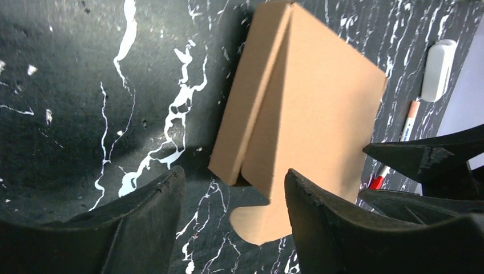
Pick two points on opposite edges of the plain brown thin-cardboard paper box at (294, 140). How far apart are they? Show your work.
True span ~ 16.3 cm
Edge pixels: (265, 242), (327, 27)
Span in pixels = sqrt((327 - 265)**2 + (242 - 27)**2) = 224 px
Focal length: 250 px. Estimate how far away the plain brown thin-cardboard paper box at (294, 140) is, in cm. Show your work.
Distance = focal length * true span / span in pixels = 250 * 16.3 / 224 = 18.2 cm
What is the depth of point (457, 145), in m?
0.234
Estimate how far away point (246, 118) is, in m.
0.172
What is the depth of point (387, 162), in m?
0.277
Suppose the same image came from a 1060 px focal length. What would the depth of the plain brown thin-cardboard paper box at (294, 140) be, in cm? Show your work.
Distance = focal length * true span / span in pixels = 1060 * 16.3 / 224 = 77.1 cm
